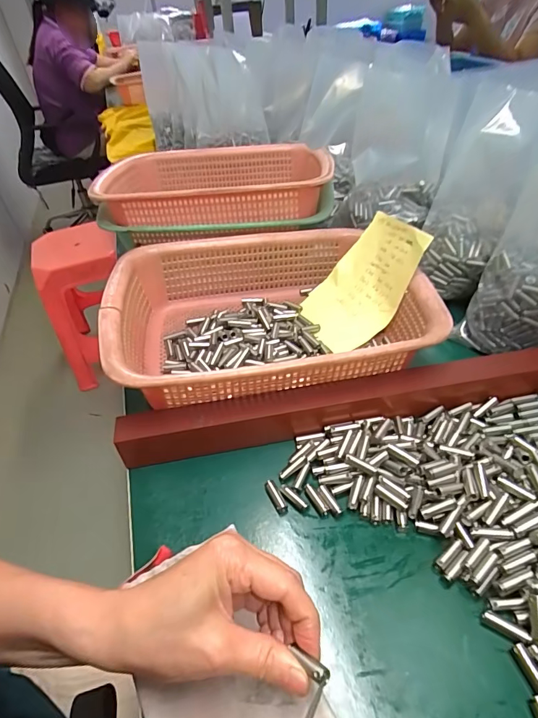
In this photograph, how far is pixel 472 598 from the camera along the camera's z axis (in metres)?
0.251

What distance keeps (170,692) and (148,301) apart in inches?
13.63

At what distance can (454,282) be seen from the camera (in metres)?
0.456

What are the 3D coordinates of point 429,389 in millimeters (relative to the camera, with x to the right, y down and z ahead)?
(135, 26, 340)

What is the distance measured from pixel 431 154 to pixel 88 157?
77.20 inches

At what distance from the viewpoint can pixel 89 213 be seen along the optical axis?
2319 millimetres

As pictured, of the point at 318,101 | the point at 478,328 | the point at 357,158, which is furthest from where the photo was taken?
the point at 318,101

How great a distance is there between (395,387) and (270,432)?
0.364 feet

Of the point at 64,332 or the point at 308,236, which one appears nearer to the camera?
the point at 308,236

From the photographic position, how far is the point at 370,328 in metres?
0.430

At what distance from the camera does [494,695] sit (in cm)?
21.6

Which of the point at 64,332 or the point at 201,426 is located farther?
the point at 64,332

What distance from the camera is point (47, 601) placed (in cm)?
22.1

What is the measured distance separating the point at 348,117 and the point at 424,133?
6.04 inches

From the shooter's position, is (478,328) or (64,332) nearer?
(478,328)

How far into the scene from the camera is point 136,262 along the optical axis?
0.427m

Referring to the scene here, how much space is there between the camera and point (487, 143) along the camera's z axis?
1.370ft

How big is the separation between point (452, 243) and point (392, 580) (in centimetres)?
34.6

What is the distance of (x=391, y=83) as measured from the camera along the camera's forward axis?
0.516 m

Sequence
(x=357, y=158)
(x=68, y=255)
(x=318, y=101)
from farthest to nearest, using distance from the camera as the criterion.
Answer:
(x=68, y=255) > (x=318, y=101) > (x=357, y=158)

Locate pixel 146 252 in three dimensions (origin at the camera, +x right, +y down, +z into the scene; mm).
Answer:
(-132, -115, 437)

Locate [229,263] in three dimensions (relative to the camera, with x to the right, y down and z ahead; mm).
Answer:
(-46, -111, 471)

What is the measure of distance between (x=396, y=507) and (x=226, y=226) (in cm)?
35.6
